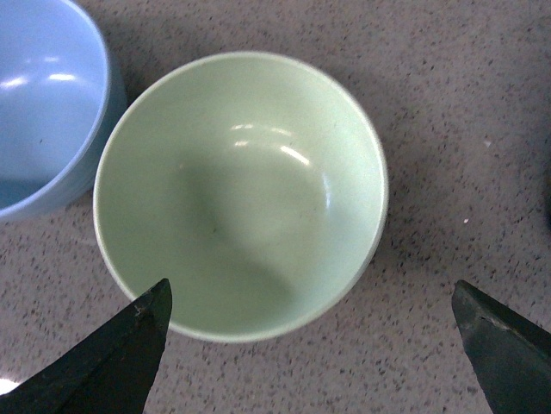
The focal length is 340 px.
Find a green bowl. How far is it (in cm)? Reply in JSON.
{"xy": [242, 189], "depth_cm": 21.0}
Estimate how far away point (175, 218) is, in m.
0.200
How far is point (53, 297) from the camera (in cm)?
20.9
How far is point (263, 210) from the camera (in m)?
0.206
